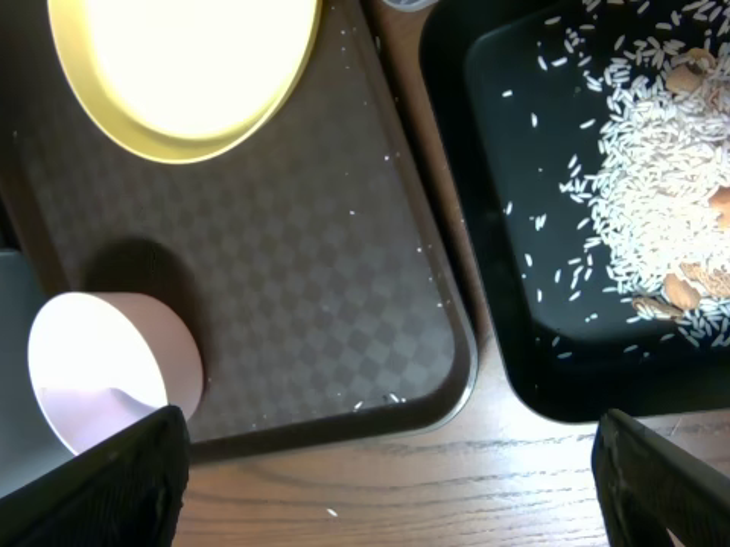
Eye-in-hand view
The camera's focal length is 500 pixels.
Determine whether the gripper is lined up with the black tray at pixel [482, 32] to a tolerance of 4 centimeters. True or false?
False
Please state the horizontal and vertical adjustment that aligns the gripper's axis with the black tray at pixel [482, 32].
4.4 centimeters to the right; 7.7 centimeters up
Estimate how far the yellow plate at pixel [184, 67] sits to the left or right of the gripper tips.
12.0 centimeters to the left
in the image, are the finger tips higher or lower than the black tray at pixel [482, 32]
Lower
